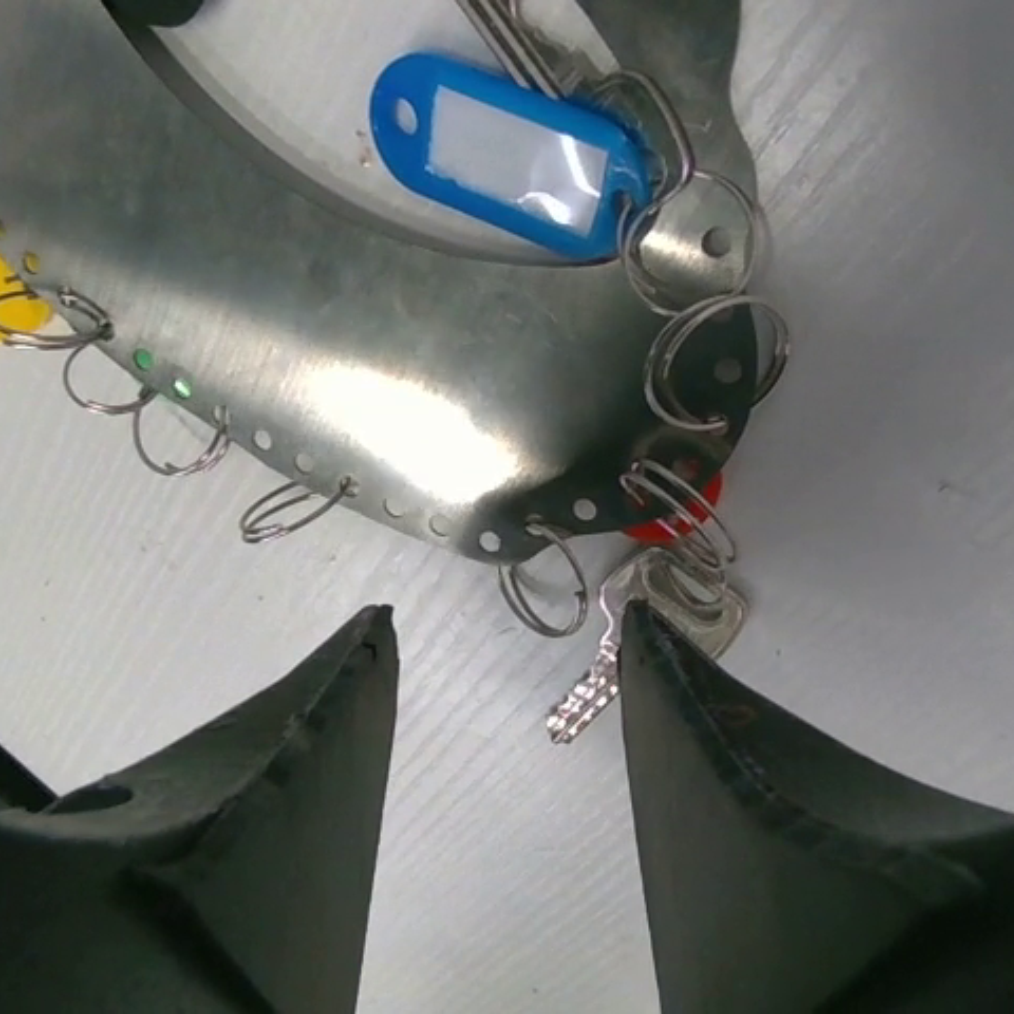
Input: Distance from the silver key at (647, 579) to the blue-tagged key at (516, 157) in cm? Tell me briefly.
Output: 7.6 centimeters or so.
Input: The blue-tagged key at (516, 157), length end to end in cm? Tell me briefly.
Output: 4.7 centimeters, roughly.
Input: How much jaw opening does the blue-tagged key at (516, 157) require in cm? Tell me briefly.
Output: Roughly 2.1 centimeters.
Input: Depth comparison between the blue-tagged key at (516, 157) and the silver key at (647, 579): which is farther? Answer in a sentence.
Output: The silver key is more distant.
